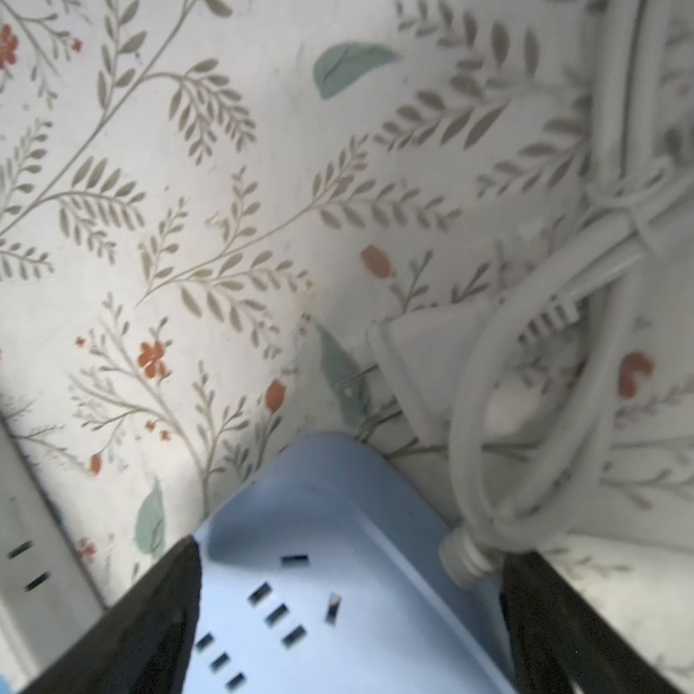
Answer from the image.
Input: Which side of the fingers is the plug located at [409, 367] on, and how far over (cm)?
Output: Right 1.7 cm
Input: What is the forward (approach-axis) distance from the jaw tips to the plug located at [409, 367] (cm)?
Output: About 2.9 cm
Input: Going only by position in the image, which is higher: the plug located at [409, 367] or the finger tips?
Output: The plug located at [409, 367]
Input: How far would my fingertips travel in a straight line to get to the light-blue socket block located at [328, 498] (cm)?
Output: About 1.6 cm
